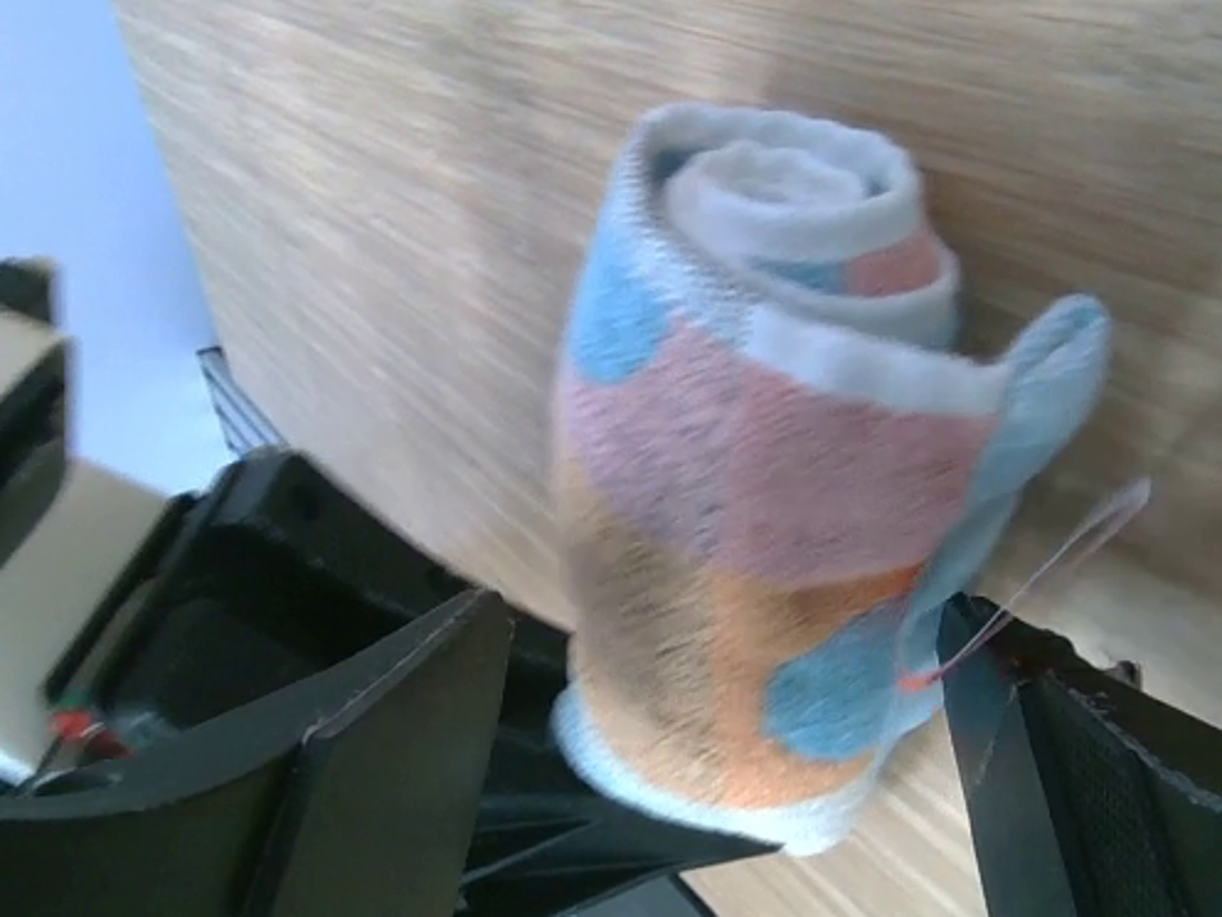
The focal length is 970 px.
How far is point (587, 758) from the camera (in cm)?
17.3
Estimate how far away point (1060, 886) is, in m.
0.102
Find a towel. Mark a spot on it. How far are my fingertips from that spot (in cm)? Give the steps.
Where the fingertips would meet: at (719, 618), depth ≈ 14.9 cm
Towel: at (787, 472), depth ≈ 11.3 cm
Forward = object depth − fingertip depth = 11.3 − 14.9 = -3.6 cm
Right of the fingertips ≈ 0.9 cm
Down from the fingertips ≈ -2.1 cm
Straight-line distance = √(forward² + right² + down²) = √((-3.6)² + 0.9² + (-2.1)²) = 4.3 cm
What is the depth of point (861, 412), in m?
0.108
